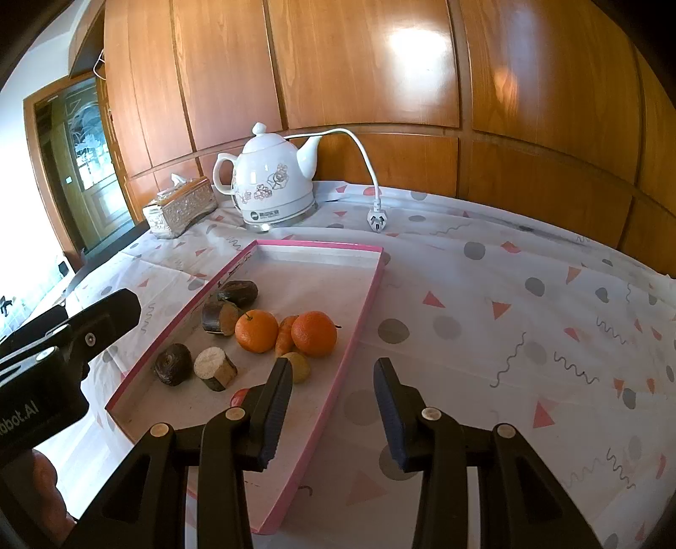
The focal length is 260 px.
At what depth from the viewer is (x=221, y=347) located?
0.802 feet

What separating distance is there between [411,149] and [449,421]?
0.476m

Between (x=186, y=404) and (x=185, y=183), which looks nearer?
(x=186, y=404)

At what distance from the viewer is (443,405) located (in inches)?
6.94

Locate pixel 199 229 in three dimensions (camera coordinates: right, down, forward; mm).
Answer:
(-301, -147, 526)

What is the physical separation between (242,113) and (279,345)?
1.978 ft

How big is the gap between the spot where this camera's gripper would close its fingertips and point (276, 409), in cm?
4.9

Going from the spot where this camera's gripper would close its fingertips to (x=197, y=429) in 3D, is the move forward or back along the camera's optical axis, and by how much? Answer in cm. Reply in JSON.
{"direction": "back", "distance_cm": 5.8}

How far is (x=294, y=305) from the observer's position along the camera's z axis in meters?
0.281

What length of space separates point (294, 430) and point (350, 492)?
6.3 centimetres

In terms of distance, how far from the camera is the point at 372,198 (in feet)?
1.537

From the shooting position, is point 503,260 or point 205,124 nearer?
point 503,260

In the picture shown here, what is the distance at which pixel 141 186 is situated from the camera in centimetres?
95.1

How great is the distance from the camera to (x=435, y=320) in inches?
9.67

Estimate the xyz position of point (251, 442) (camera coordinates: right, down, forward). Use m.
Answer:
(-0.024, 0.045, 0.067)

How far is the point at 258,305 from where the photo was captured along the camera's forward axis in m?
0.288

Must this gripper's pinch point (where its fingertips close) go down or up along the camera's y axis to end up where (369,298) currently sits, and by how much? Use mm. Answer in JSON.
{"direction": "up", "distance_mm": 32}

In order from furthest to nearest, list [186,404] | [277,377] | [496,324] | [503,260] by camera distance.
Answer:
[503,260]
[496,324]
[186,404]
[277,377]

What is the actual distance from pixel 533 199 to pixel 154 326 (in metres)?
0.646

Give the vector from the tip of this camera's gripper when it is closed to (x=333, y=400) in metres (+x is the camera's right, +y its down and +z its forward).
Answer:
(0.001, 0.043, 0.055)

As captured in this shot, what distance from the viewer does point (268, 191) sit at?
40.8cm

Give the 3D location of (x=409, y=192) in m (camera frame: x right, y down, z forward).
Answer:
(0.141, -0.184, 0.433)

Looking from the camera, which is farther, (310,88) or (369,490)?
(310,88)

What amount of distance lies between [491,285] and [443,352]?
0.130 meters

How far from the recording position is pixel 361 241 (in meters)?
0.352

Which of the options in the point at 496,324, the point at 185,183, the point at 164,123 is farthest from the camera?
the point at 164,123

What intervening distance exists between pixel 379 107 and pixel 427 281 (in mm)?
343
